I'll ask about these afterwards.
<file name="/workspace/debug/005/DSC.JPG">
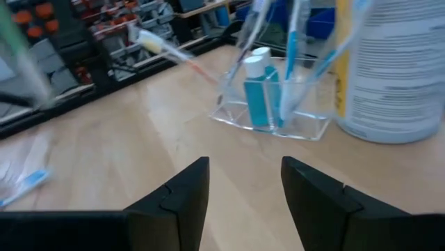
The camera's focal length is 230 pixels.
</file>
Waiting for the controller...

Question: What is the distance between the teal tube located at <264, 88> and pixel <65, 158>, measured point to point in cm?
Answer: Roughly 35.9 cm.

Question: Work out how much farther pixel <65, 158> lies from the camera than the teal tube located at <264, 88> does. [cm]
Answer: Roughly 11.7 cm.

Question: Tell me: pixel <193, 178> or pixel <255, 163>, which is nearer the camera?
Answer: Pixel <193, 178>.

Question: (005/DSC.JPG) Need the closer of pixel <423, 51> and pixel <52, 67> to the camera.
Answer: Pixel <423, 51>.

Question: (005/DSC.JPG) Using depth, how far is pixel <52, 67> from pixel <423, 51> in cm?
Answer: Roughly 295.2 cm.

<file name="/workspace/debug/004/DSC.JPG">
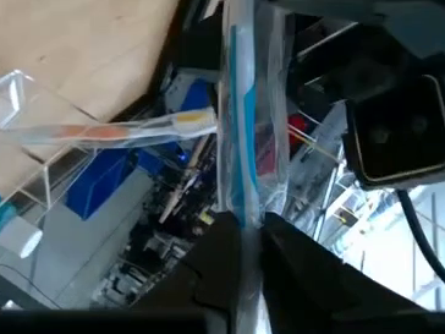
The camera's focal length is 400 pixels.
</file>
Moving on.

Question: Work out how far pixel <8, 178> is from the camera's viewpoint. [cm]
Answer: Roughly 39.1 cm.

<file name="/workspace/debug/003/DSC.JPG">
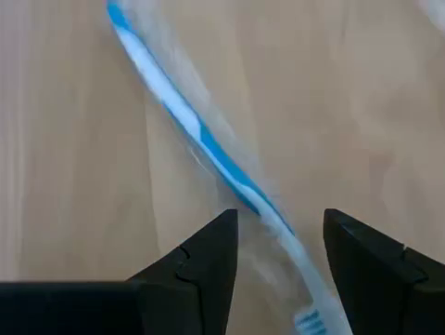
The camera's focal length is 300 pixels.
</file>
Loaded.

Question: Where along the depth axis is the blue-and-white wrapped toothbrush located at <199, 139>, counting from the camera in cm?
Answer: Roughly 12.6 cm.

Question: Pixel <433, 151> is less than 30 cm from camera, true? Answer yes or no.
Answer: Yes.

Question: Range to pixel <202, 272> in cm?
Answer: Roughly 6.1 cm.

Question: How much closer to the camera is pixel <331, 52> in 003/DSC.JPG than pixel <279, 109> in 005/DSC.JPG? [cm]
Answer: 13.3 cm.

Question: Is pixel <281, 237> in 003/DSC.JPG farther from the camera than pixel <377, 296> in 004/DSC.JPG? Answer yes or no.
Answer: Yes.

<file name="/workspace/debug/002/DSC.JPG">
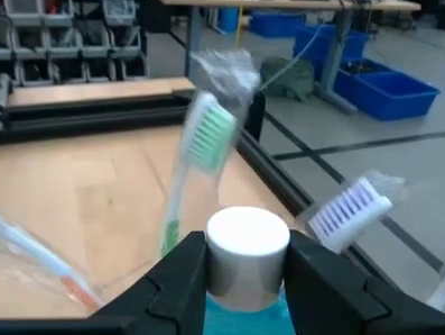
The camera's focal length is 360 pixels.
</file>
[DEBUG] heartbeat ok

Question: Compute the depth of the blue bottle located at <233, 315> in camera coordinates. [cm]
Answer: Roughly 10.1 cm.

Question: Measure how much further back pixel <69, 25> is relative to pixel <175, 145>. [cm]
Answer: Roughly 133.9 cm.

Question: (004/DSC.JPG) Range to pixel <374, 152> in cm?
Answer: Roughly 18.9 cm.

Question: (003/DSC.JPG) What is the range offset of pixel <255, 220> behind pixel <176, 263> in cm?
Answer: Roughly 5.7 cm.

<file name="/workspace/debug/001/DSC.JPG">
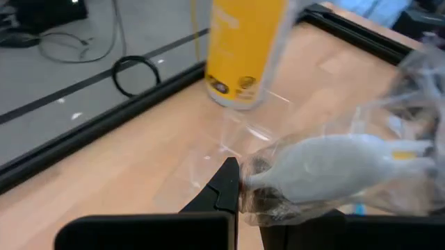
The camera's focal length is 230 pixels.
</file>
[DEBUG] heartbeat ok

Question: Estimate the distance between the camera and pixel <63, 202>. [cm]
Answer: Roughly 24.2 cm.

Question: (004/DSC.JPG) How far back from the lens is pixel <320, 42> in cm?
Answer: Roughly 17.9 cm.

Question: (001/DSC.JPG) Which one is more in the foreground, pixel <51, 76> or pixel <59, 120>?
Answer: Pixel <59, 120>.

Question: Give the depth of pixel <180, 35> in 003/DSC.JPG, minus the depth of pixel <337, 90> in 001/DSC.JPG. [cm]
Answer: -27.1 cm.

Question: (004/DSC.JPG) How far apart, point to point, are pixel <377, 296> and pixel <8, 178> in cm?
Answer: Roughly 40.7 cm.

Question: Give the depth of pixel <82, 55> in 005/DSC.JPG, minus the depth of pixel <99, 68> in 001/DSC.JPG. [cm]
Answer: -108.6 cm.

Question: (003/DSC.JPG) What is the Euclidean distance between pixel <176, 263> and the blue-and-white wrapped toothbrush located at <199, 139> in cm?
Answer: Roughly 6.8 cm.

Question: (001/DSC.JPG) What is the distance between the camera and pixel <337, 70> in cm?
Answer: Roughly 46.5 cm.

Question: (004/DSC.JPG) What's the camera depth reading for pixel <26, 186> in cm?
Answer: Roughly 42.9 cm.

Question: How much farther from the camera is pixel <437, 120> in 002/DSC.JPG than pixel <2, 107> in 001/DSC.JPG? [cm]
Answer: 151.6 cm.

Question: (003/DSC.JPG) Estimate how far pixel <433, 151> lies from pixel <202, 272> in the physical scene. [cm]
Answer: Roughly 13.2 cm.

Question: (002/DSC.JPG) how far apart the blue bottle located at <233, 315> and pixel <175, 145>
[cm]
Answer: Roughly 38.9 cm.

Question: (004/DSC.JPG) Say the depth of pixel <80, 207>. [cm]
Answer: Roughly 306.9 cm.

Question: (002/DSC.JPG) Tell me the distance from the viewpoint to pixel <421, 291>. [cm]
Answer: Roughly 142.4 cm.

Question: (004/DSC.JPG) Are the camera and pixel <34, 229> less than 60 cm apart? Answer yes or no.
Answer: Yes.

